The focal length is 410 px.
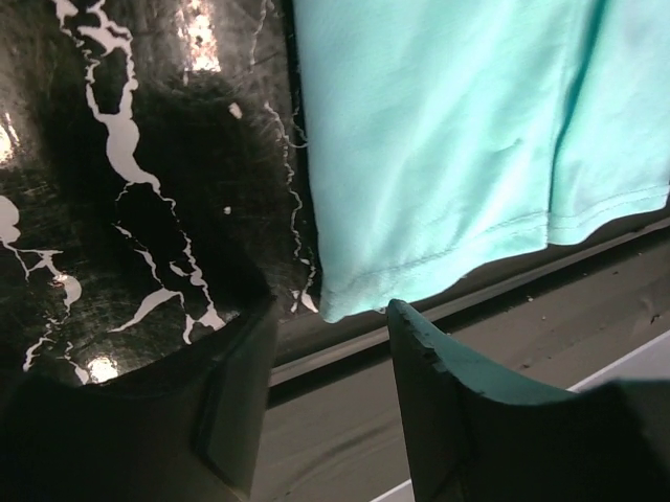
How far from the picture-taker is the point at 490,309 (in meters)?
0.228

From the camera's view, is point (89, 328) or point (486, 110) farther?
point (486, 110)

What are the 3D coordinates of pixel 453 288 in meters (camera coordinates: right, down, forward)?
(0.059, 0.017, 0.207)

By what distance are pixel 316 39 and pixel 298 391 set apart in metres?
0.140

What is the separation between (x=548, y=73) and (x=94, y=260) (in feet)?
0.546

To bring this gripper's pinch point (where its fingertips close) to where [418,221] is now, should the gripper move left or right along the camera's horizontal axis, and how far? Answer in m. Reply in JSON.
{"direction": "right", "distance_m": 0.031}

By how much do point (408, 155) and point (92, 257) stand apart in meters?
0.101

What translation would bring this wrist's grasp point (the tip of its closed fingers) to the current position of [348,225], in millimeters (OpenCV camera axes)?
(6, -29, -12)

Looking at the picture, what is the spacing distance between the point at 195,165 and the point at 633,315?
0.354 m

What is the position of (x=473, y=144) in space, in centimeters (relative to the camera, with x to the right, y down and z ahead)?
(5.0, -4.0, 14.8)

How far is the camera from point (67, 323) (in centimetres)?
11.9

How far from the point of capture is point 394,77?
11.9cm

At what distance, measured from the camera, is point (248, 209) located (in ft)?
0.425

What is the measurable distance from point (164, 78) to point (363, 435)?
193mm

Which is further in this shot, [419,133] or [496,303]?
[496,303]

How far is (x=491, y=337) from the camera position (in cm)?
23.7

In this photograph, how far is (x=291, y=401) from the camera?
18.0cm

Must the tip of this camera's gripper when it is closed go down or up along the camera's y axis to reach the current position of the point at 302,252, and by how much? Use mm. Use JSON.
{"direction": "up", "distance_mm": 20}

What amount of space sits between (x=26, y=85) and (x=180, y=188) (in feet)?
0.134

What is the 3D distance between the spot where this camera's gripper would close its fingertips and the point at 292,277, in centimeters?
1.8

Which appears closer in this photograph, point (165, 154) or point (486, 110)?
point (165, 154)

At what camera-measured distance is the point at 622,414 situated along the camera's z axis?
0.033 metres

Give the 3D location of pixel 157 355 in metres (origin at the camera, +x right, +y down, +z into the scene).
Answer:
(-0.061, 0.034, 0.139)

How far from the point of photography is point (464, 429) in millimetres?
62

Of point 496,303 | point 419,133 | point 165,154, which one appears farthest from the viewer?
point 496,303

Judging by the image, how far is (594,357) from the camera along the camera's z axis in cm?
32.4

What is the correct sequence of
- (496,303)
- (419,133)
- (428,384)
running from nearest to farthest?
(428,384) < (419,133) < (496,303)
